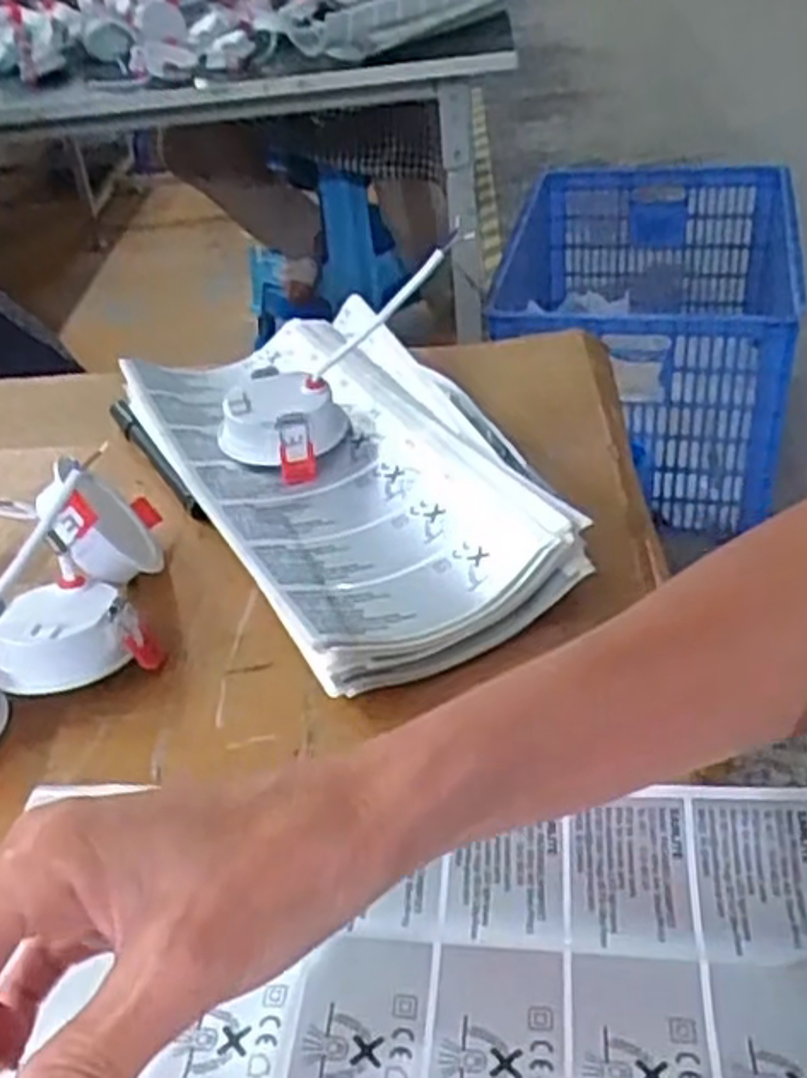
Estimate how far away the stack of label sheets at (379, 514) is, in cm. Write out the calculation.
Endpoints: (121, 362), (592, 570)
Actual size ≈ 27.7 cm
Size in the image = √((592 − 121)² + (570 − 362)²) = 515 px
Focal length ≈ 1030 px
Distance from the camera = focal length × actual size / size in the image = 1030 × 27.7 / 515 = 55.4 cm
